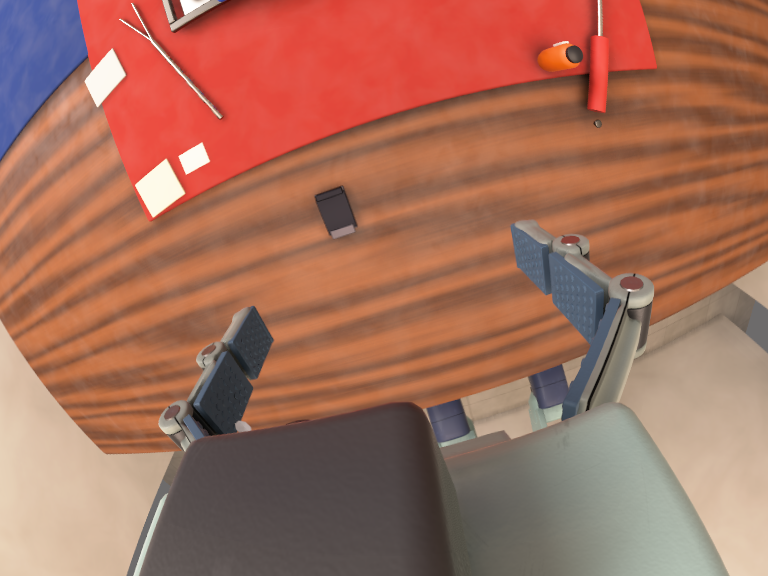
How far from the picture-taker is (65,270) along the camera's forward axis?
0.376 metres

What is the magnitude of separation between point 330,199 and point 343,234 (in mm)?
42

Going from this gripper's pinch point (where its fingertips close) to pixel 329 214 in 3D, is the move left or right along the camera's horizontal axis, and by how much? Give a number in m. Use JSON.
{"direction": "left", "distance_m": 0.059}

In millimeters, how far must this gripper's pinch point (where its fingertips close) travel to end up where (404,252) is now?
223

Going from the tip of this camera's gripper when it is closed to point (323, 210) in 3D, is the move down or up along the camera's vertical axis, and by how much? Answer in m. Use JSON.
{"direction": "up", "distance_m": 0.082}

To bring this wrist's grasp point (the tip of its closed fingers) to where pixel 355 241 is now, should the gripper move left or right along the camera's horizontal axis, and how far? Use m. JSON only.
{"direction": "left", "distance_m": 0.032}

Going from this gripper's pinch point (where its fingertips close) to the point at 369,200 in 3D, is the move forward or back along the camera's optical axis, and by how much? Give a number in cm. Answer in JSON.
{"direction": "forward", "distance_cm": 18.8}

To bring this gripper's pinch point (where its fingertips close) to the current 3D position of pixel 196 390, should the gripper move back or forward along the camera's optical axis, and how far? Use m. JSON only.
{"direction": "back", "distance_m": 0.053}

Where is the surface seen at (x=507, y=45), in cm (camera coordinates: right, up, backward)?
(12.9, 25.3, -27.7)

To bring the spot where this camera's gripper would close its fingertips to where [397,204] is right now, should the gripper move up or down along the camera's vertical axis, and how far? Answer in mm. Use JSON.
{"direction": "up", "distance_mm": 90}

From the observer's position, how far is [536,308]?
0.433m

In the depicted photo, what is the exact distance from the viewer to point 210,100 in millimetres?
292

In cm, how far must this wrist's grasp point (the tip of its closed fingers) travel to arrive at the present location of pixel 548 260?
8.1

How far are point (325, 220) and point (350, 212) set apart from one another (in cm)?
2.9

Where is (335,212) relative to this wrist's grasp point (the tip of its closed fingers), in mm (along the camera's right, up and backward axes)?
(-52, 80, -187)

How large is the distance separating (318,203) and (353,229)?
4.8 cm

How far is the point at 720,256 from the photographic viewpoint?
1.329 feet

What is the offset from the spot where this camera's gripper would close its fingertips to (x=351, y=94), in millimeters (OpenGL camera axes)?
(-32, 191, -129)

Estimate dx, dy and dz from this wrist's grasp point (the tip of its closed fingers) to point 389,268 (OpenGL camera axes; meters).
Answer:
(0.006, 0.022, -0.226)

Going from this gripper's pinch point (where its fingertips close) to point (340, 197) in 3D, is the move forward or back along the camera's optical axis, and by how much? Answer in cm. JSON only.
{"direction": "forward", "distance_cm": 17.9}
